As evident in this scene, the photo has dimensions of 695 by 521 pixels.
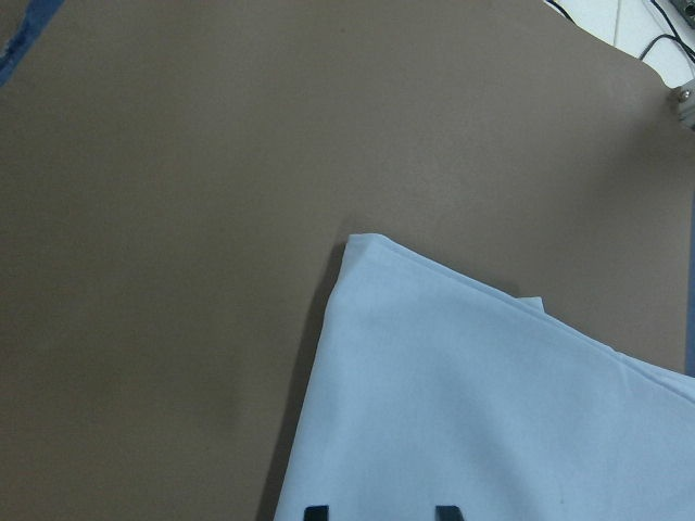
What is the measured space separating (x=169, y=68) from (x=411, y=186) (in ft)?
0.425

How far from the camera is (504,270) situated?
0.908ft

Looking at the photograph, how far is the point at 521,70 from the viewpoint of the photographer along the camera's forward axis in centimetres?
32.4

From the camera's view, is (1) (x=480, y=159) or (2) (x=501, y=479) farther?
(1) (x=480, y=159)

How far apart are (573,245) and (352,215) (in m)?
0.144

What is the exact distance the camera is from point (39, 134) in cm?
20.2

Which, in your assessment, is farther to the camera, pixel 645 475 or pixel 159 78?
pixel 645 475

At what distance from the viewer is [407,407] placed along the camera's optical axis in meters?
0.232

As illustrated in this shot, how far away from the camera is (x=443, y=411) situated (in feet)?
0.784

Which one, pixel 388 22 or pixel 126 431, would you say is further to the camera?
pixel 388 22

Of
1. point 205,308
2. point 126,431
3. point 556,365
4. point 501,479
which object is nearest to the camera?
point 126,431

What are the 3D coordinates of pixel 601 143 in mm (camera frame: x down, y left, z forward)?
(-80, -168, 336)

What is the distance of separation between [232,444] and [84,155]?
132 mm

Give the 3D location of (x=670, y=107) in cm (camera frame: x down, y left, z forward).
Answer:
(-11.7, -24.1, 37.6)

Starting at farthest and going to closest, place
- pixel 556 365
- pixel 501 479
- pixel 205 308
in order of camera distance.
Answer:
1. pixel 556 365
2. pixel 501 479
3. pixel 205 308

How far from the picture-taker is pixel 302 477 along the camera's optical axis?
0.679 ft

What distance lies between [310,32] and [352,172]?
0.263ft

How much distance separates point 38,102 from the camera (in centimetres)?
20.5

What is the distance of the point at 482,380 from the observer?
25.3 centimetres

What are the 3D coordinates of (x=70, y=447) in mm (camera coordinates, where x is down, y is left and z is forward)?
(66, 99, 180)

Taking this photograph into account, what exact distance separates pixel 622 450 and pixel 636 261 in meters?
0.118

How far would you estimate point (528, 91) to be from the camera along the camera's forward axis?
1.053ft

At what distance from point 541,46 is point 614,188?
106 millimetres
